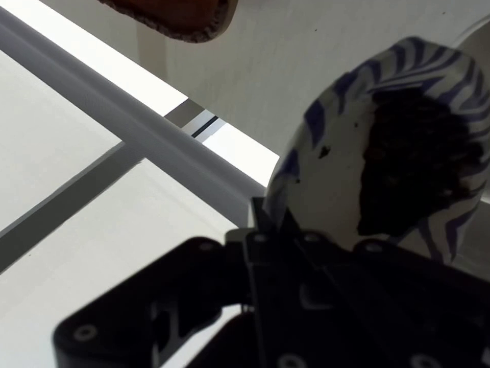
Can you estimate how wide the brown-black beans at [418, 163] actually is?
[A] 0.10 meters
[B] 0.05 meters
[B] 0.05 meters
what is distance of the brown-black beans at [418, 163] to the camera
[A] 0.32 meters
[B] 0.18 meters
[B] 0.18 meters
